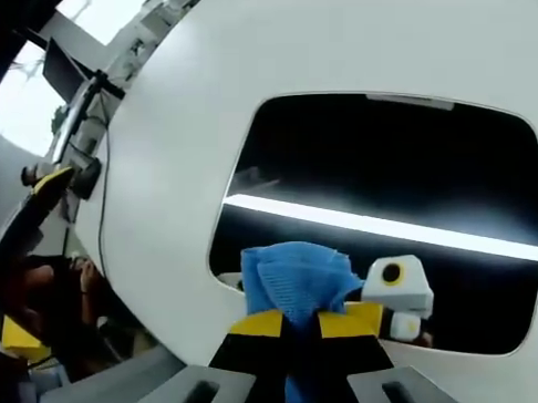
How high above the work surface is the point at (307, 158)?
0.0 inches
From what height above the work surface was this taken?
5.3 inches
